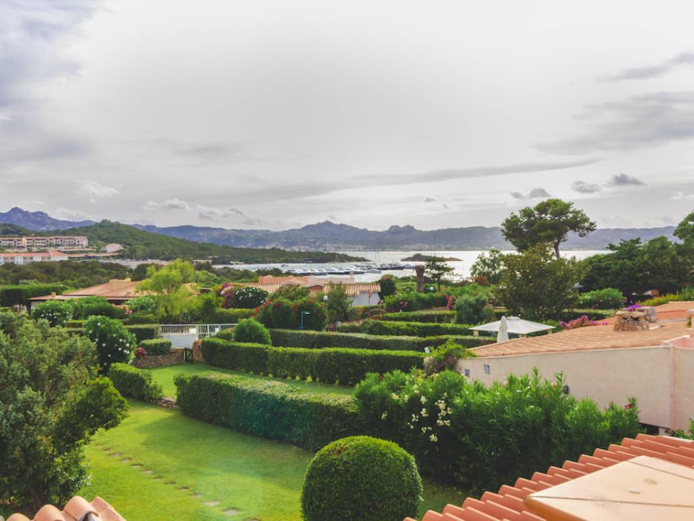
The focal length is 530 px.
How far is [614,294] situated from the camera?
33.4 metres

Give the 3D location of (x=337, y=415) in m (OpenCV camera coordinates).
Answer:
(-0.21, 3.24, 11.17)

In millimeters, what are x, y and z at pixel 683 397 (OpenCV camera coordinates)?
(5005, 2031, 7945)

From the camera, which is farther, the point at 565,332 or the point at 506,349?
the point at 565,332

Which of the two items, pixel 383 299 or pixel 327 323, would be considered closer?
pixel 327 323

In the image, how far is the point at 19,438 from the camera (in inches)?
298

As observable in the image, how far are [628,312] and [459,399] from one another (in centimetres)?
583

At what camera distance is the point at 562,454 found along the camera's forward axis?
7.26 metres

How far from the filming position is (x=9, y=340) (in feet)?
27.2

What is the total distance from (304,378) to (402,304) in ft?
58.6

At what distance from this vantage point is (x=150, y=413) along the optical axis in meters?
15.8

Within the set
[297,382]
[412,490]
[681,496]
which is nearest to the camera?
[681,496]

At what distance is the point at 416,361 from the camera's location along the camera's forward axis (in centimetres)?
1777

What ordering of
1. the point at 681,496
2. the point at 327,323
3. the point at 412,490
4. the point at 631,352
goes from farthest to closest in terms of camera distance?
the point at 327,323, the point at 631,352, the point at 412,490, the point at 681,496

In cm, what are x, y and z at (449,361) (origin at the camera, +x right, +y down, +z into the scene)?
(252, 247, 1312)

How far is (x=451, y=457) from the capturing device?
9320 mm

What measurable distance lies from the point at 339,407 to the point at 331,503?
4.48m

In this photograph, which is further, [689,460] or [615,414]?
[615,414]

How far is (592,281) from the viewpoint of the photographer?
41.8m

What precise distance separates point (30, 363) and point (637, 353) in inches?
375

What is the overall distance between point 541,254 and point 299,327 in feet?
41.1

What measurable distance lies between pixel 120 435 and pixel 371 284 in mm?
38879

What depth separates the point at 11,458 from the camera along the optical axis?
768cm
